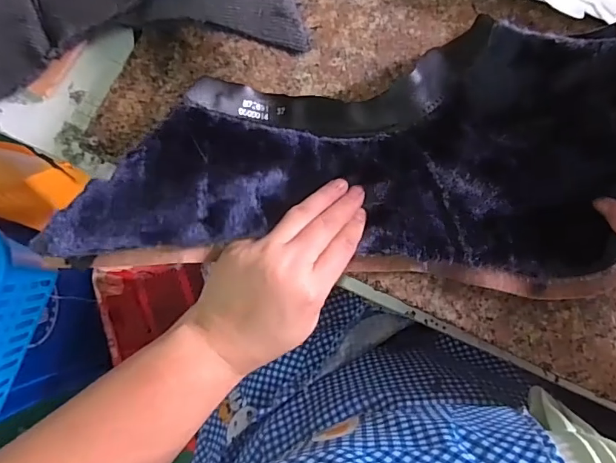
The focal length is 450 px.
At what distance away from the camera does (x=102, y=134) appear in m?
0.373

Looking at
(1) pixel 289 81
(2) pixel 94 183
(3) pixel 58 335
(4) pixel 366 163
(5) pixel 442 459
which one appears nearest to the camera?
(5) pixel 442 459

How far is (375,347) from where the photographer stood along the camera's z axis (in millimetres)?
439

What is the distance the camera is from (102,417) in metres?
0.276

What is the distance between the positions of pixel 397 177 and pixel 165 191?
0.154 m

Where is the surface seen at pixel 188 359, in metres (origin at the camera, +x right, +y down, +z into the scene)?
(-0.068, 0.075, 0.284)

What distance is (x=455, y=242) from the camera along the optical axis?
304mm

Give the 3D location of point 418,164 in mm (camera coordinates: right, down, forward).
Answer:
(80, -48, 311)

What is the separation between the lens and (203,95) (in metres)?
0.314

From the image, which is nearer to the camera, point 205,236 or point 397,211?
point 205,236

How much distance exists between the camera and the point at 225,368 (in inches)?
11.41

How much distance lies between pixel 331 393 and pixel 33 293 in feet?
1.489

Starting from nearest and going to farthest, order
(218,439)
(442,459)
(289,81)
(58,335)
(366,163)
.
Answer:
1. (442,459)
2. (366,163)
3. (289,81)
4. (218,439)
5. (58,335)

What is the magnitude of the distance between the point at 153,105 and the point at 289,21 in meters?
0.131

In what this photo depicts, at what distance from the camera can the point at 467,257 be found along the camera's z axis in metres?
0.300

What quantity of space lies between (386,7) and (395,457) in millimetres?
324

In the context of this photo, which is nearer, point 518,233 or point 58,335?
point 518,233

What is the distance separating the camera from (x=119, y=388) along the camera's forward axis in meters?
0.282

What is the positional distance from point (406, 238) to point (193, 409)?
0.557 ft

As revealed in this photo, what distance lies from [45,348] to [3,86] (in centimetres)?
66.2

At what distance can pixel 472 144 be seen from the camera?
30.4 cm

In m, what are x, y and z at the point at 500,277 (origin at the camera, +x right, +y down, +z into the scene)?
(0.136, 0.033, 0.300)

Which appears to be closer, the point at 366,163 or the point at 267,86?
the point at 366,163
